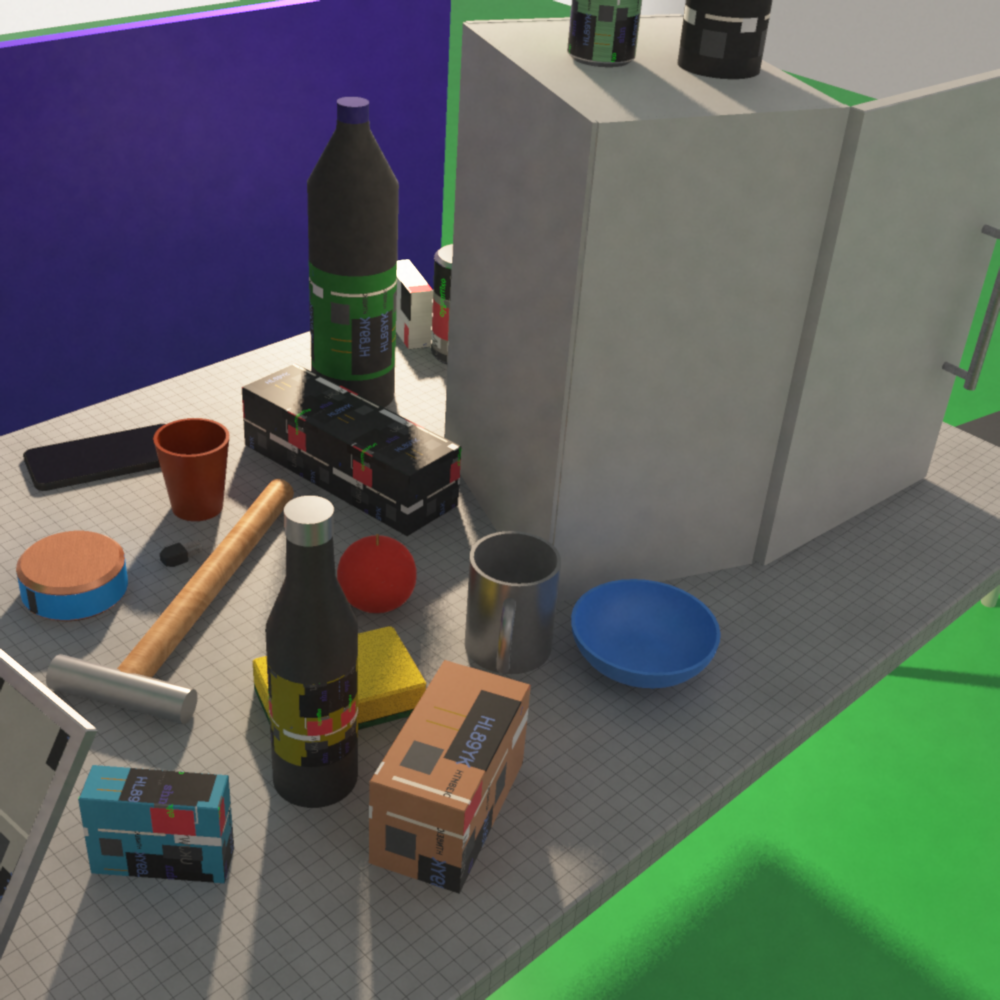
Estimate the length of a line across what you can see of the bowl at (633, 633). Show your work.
Actual size ≈ 11.7 cm
Edge pixels: (573, 633), (720, 633)
Apparent size = 720 − 573 = 147 px
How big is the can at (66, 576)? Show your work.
Actual size ≈ 8.2 cm
Edge pixels: (19, 584), (125, 567)
Apparent size = √((125 − 19)² + (584 − 567)²) = 107 px
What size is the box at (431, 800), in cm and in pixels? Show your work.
Actual size ≈ 14.7 cm
Edge pixels: (397, 872), (493, 674)
Apparent size = √((493 − 397)² + (872 − 674)²) = 220 px
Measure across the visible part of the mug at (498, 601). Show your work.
Actual size ≈ 6.9 cm
Edge pixels: (467, 599), (555, 605)
Apparent size = √((555 − 467)² + (605 − 599)²) = 88 px
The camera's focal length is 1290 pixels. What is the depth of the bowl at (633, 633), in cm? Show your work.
Distance from the camera = focal length × actual size ÷ apparent size = 1290 × 11.7 ÷ 147 = 102.7 cm
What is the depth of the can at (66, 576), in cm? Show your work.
Distance from the camera = focal length × actual size ÷ apparent size = 1290 × 8.2 ÷ 107 = 98.9 cm
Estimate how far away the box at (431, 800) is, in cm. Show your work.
Distance from the camera = focal length × actual size ÷ apparent size = 1290 × 14.7 ÷ 220 = 86.2 cm
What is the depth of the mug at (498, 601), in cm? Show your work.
Distance from the camera = focal length × actual size ÷ apparent size = 1290 × 6.9 ÷ 88 = 101.1 cm
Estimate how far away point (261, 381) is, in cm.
124.6
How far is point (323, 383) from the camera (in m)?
1.251
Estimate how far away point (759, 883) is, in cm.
192.0
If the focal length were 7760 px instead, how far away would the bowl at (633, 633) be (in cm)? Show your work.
Distance from the camera = focal length × actual size ÷ apparent size = 7760 × 11.7 ÷ 147 = 617.6 cm
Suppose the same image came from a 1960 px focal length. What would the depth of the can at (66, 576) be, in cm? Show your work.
Distance from the camera = focal length × actual size ÷ apparent size = 1960 × 8.2 ÷ 107 = 150.2 cm
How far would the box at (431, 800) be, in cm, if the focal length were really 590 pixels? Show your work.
Distance from the camera = focal length × actual size ÷ apparent size = 590 × 14.7 ÷ 220 = 39.4 cm
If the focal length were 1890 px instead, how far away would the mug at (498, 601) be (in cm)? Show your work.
Distance from the camera = focal length × actual size ÷ apparent size = 1890 × 6.9 ÷ 88 = 148.2 cm
